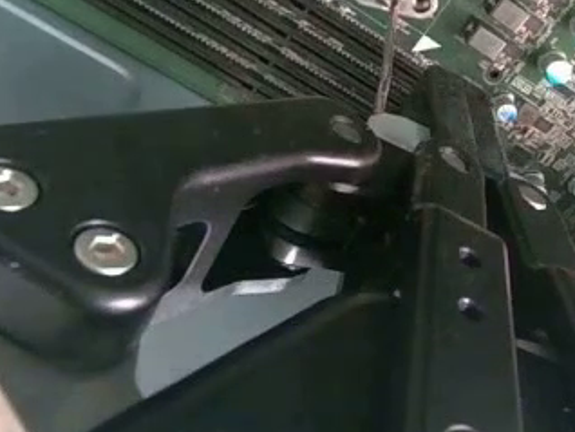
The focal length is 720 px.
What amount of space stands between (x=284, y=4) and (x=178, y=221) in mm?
139

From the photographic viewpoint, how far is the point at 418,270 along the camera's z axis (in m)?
0.086

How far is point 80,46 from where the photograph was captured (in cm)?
22.1

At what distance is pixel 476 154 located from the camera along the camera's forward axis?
12.7 centimetres

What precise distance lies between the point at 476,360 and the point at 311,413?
1.8cm

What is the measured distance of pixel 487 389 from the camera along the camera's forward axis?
0.071 meters

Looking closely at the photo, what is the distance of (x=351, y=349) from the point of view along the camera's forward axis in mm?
80

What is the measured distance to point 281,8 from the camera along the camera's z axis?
21.2cm

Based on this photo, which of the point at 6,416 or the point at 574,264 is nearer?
the point at 6,416

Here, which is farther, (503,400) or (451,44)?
(451,44)

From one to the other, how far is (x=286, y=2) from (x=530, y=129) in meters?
0.089

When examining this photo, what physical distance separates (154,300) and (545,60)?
0.172 metres

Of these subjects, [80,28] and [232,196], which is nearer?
[232,196]

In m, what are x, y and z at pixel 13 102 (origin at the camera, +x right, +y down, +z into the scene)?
(-0.080, -0.034, 0.223)

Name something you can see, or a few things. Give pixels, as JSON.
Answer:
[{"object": "thin wire socket lever", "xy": [389, 47]}]

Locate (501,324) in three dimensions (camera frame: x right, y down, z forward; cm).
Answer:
(2.5, 1.3, 8.1)

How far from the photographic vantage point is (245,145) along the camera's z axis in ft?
0.319

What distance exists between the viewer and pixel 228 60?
8.78 inches
